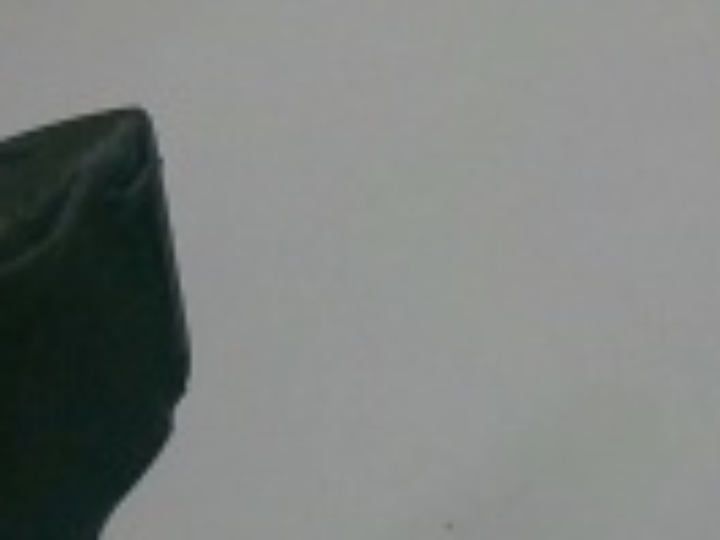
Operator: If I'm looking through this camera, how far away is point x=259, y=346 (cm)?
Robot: 24.4 centimetres
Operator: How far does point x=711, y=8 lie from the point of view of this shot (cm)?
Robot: 30.6 centimetres
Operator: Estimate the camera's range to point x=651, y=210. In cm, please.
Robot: 24.7 centimetres
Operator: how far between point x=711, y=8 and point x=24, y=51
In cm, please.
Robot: 19.8 centimetres
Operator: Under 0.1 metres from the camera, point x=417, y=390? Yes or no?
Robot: no
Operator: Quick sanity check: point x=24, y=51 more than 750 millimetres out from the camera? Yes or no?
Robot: no
